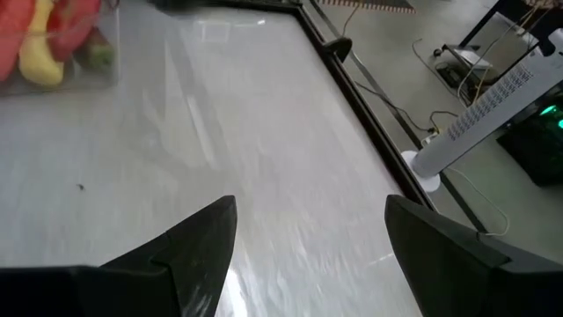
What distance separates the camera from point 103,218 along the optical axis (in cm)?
28.7

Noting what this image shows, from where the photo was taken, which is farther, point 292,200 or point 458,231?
point 292,200

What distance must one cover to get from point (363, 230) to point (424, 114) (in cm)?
226.5

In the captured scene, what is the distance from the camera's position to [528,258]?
0.201 ft

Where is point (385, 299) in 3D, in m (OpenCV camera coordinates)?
(0.116, 0.161, 0.330)

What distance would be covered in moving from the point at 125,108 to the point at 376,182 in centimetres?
36.7

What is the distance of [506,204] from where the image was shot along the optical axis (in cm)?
192.7

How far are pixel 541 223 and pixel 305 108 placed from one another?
90.06 inches

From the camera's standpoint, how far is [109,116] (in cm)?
35.7

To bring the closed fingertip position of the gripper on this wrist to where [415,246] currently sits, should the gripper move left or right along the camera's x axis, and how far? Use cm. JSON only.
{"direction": "right", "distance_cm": 2.8}

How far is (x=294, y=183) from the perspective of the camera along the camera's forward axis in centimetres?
38.6

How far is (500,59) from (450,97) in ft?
3.022

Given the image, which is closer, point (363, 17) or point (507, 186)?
point (507, 186)

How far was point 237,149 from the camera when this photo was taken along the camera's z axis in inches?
15.35

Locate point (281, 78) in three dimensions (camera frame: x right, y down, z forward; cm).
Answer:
(-0.9, -14.7, 51.0)

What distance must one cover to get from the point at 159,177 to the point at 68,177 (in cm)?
9.0

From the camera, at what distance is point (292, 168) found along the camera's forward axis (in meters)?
0.400

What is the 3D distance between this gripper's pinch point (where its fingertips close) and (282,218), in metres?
0.247

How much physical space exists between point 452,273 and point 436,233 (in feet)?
0.033

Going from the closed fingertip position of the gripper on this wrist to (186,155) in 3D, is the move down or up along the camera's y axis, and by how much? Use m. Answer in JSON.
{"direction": "up", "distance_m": 0.026}

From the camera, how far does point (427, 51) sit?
3092 mm

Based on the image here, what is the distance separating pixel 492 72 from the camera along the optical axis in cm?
283.5

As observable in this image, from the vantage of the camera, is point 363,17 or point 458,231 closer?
point 458,231

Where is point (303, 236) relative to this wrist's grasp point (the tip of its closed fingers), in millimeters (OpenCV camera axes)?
(10, 72, 235)

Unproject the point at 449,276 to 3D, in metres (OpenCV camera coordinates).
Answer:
(0.041, 0.029, 0.071)

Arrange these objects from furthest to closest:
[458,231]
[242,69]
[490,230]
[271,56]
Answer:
[490,230] → [271,56] → [242,69] → [458,231]

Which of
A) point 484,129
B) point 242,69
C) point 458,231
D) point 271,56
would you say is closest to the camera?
point 458,231
